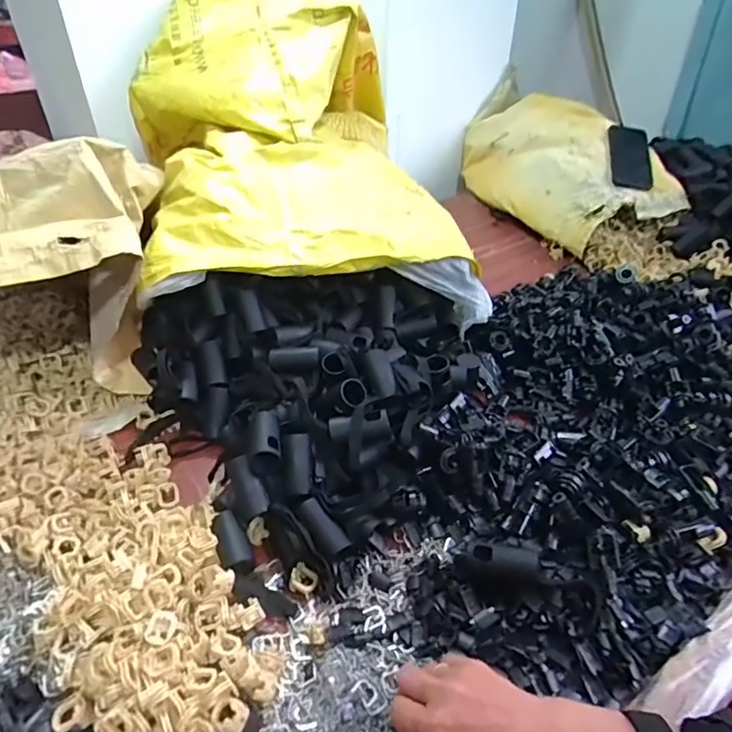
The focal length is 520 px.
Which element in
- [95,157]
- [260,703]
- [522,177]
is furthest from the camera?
[522,177]

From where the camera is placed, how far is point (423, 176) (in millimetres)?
1369

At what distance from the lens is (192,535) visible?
1.645 feet

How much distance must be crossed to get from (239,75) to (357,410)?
56.7 centimetres

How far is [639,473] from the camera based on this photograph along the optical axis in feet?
1.805

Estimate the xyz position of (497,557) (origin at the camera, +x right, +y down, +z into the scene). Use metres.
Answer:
(0.116, 0.169, 0.460)

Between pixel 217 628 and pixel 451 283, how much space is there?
48.8 cm

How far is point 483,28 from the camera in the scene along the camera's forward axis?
1.159 m

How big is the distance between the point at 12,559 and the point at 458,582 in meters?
0.418

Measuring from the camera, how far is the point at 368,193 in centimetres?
72.1

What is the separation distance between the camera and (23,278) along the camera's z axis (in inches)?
19.19

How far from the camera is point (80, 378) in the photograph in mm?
690

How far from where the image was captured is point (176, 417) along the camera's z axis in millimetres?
628

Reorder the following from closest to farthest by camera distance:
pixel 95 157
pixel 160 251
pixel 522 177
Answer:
pixel 95 157
pixel 160 251
pixel 522 177

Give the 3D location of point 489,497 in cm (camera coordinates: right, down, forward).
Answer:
(12.7, 13.4, 53.5)

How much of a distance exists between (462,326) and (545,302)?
0.150 m

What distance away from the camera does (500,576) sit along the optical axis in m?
0.459

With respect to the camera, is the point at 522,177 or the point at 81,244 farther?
the point at 522,177

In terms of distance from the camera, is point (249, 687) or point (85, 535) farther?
point (85, 535)

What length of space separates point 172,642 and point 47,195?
18.20 inches

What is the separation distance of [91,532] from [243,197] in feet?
1.373

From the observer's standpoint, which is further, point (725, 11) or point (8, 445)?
point (725, 11)

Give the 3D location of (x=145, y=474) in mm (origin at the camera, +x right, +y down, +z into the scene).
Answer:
(-243, 120, 575)
